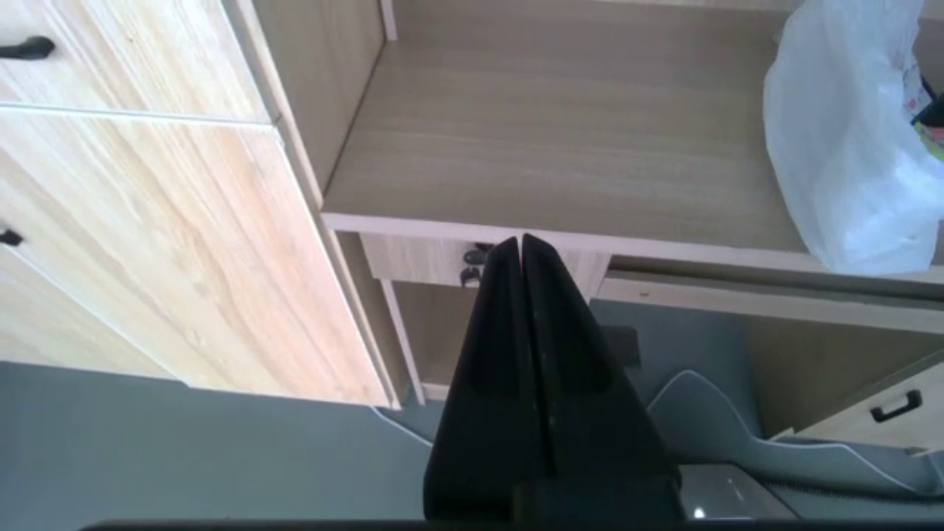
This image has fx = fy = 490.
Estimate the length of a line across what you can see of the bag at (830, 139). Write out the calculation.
Real size: about 13.6 cm
Edge pixels: (767, 147), (913, 129)
Size in pixels = sqrt((913 - 767)^2 + (147 - 129)^2) = 147 px
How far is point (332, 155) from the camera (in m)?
0.531
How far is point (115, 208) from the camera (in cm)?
53.0
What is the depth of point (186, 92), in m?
0.394
